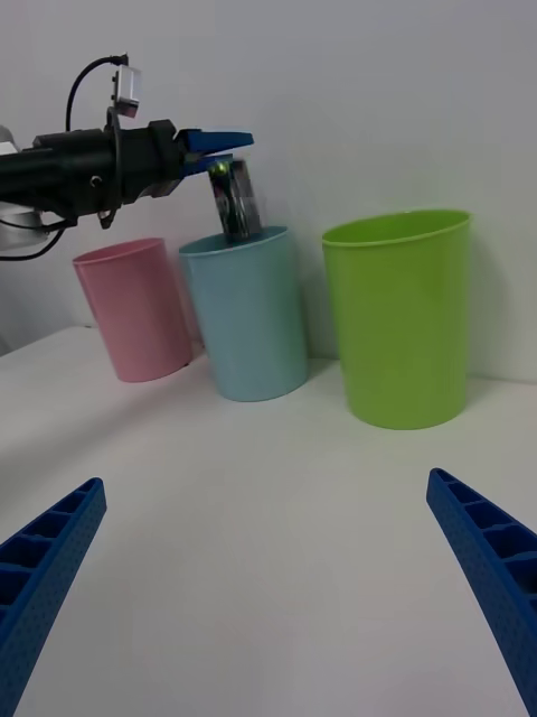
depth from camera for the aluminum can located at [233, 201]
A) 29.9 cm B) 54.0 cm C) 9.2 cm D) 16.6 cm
B)
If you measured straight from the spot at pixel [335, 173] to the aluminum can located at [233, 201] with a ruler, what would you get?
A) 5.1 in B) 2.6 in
A)
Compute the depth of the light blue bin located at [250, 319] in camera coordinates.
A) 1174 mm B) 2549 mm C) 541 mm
C)
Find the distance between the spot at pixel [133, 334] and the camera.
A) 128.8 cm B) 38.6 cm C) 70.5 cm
C)
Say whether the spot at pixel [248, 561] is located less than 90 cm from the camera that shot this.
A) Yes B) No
A)
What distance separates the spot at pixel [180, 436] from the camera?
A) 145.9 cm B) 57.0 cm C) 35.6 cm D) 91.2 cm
B)
